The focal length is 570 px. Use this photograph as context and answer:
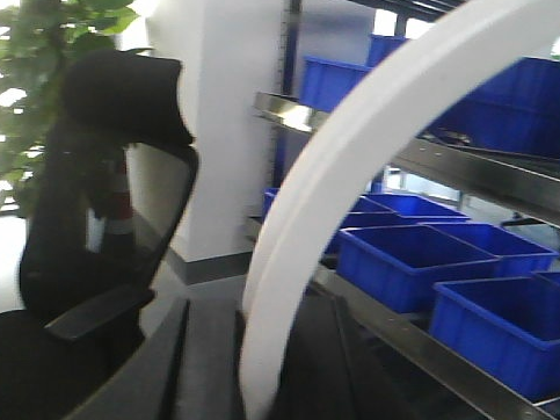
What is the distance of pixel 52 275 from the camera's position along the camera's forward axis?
59.05 inches

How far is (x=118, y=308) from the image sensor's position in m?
1.174

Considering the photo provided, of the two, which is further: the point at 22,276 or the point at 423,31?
the point at 22,276

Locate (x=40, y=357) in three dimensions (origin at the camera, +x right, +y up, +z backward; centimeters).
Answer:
(-56.4, -34.7, -135.4)

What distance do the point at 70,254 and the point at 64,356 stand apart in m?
0.267

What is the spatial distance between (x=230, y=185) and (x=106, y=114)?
1.374 meters

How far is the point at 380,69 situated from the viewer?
9.0cm

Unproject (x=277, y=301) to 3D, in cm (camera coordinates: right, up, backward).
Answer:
(0.0, -1.4, -8.7)

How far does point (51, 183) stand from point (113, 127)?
0.218 m

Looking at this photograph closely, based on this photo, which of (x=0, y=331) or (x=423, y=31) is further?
(x=0, y=331)

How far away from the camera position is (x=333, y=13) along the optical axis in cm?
278.9

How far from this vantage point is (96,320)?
1.126 m

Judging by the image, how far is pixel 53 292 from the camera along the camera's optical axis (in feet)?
4.930

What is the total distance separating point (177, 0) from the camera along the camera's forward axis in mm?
2702

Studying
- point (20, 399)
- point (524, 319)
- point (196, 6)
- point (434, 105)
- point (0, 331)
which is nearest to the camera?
point (434, 105)

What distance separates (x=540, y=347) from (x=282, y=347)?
1202 millimetres

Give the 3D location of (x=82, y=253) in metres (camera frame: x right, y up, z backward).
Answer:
(-0.513, -0.113, -1.484)

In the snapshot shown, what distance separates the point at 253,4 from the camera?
100.66 inches

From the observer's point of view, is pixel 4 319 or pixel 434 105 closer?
pixel 434 105

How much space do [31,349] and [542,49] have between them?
4.895ft

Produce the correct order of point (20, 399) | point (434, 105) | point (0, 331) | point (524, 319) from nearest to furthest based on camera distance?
point (434, 105), point (20, 399), point (0, 331), point (524, 319)

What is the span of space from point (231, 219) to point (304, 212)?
9.131ft

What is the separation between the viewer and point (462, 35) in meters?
0.079
